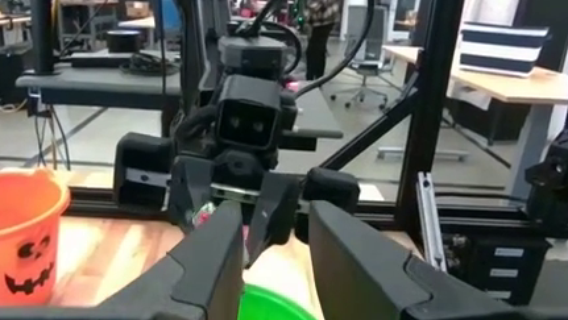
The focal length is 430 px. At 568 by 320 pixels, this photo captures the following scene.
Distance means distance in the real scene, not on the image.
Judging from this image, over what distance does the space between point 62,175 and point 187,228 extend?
2.038 feet

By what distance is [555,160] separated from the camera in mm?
721

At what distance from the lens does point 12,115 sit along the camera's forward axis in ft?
12.38

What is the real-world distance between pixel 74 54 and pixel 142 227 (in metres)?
0.73

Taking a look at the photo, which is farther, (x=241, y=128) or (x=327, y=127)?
(x=327, y=127)

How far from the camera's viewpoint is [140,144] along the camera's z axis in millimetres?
309

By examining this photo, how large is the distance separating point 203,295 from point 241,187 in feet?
0.87

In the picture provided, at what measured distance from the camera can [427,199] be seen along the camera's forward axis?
67.4 centimetres

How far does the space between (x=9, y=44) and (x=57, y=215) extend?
4.96 m

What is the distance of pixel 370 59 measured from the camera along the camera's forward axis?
4.63 metres

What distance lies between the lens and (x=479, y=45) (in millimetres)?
2376

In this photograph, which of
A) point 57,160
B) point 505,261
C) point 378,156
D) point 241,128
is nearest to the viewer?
point 241,128

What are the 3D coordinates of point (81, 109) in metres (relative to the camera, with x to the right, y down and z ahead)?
(-2.007, -0.493, 4.014)

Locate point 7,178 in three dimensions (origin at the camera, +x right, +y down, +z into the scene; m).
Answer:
(-0.348, 0.024, 0.501)

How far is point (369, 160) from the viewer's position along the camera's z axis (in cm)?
349.6

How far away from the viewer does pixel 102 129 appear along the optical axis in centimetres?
360.3

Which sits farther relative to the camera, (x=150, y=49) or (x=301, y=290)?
(x=150, y=49)

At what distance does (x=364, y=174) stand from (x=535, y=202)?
96.16 inches

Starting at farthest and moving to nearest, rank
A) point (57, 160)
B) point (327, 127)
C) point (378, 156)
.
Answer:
point (378, 156), point (57, 160), point (327, 127)

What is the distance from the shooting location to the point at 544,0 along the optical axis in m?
3.28

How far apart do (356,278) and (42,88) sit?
107.0 cm

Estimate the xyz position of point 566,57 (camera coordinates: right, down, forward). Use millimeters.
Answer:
(2117, -781, 3417)

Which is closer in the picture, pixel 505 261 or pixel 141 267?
pixel 141 267
